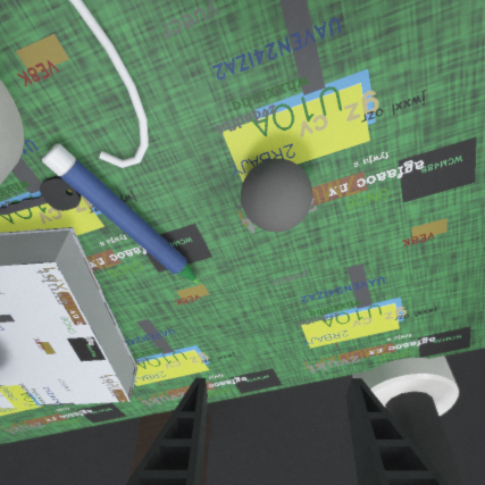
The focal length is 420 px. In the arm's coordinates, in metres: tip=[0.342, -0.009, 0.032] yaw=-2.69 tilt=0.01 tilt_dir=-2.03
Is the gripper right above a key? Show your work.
Key: pixel (49, 195)
Where the gripper would land: (263, 172)
Gap right in the image ≈ -0.126 m
Gap up in the image ≈ -0.029 m
Image right, in the arm's axes = (cos(yaw), sin(yaw)) = (cos(-2.69), sin(-2.69)) = (-0.900, -0.436)
Image up, in the arm's axes = (-sin(yaw), cos(yaw)) = (0.436, -0.900)
Move = gap right * image right + gap up * image up = -0.126 * (-0.900, -0.436) + (-0.029) * (0.436, -0.900) = (0.101, 0.081) m
Target = tip + move = (0.342, -0.009) + (0.101, 0.081) = (0.443, 0.072) m
Length of the move = sqrt(0.101^2 + 0.081^2) = 0.129 m
Lined up (within 0.02 m)? 0.129 >= 0.02, so no
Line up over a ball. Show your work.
Ball: pixel (276, 194)
Where the gripper would land: (263, 172)
Gap right in the image ≈ 0.007 m
Gap up in the image ≈ -0.007 m
Image right, in the arm's axes = (cos(yaw), sin(yaw)) = (cos(-2.69), sin(-2.69)) = (-0.900, -0.436)
Image up, in the arm's axes = (-sin(yaw), cos(yaw)) = (0.436, -0.900)
Move = gap right * image right + gap up * image up = 0.007 * (-0.900, -0.436) + (-0.007) * (0.436, -0.900) = (-0.009, 0.003) m
Target = tip + move = (0.342, -0.009) + (-0.009, 0.003) = (0.333, -0.006) m
Length of the move = sqrt((-0.009)^2 + 0.003^2) = 0.009 m
Lined up already (within 0.02 m)? 0.009 < 0.02, so yes
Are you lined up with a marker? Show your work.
Marker: pixel (116, 210)
Where the gripper would land: (263, 172)
Gap right in the image ≈ -0.086 m
Gap up in the image ≈ -0.033 m
Image right, in the arm's axes = (cos(yaw), sin(yaw)) = (cos(-2.69), sin(-2.69)) = (-0.900, -0.436)
Image up, in the arm's axes = (-sin(yaw), cos(yaw)) = (0.436, -0.900)
Move = gap right * image right + gap up * image up = -0.086 * (-0.900, -0.436) + (-0.033) * (0.436, -0.900) = (0.063, 0.067) m
Target = tip + move = (0.342, -0.009) + (0.063, 0.067) = (0.405, 0.058) m
Length of the move = sqrt(0.063^2 + 0.067^2) = 0.092 m
Lined up (within 0.02 m)? 0.092 >= 0.02, so no
